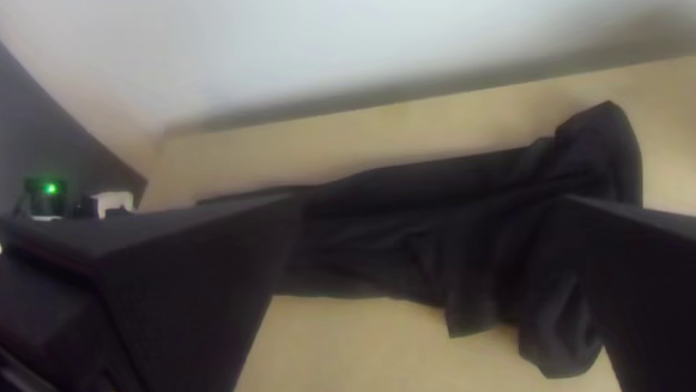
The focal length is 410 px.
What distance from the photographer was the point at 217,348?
79 millimetres

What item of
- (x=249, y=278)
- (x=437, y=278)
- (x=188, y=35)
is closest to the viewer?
(x=249, y=278)

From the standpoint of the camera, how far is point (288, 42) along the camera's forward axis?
68.7cm

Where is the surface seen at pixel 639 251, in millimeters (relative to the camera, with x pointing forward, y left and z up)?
(64, -53, -14)

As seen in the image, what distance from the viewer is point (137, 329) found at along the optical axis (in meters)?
0.057

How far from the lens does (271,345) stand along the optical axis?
48.0 cm

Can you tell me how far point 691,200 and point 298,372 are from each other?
0.446m

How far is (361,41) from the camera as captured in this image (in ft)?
2.098

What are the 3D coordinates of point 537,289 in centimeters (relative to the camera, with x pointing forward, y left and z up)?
(32.7, -15.8, -8.8)

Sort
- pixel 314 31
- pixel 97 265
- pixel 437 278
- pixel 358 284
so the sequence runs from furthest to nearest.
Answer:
pixel 314 31, pixel 358 284, pixel 437 278, pixel 97 265

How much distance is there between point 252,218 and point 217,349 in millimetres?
30

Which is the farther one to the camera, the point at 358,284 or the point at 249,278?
the point at 358,284

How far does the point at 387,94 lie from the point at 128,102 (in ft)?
2.762

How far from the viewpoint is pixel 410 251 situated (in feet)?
1.416

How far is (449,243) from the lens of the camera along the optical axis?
40.5 centimetres

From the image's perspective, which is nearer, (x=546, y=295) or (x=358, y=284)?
(x=546, y=295)

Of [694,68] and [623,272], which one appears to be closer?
[623,272]

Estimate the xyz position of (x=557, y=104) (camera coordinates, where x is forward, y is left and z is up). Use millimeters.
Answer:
(420, -239, 99)

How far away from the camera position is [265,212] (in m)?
0.095

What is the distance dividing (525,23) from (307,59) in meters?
0.387

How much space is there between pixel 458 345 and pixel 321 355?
0.508ft

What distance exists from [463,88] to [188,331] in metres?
0.678

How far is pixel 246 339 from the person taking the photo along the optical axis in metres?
0.090
